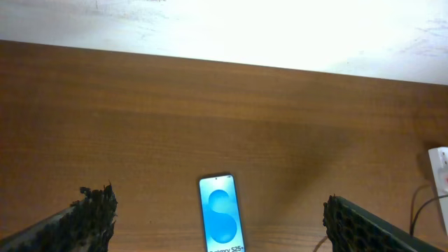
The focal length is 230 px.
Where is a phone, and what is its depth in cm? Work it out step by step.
Pixel: (222, 230)
Opposite edges: (203, 217), (239, 212)
Apparent size = √((239 − 203)² + (217 − 212)²) = 36 px
True size ≈ 7.4 cm
Depth = focal length × true size / apparent size = 230 × 7.4 / 36 = 47.3 cm
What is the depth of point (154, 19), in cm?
43.9
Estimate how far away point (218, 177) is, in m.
0.477
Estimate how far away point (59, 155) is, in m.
0.456
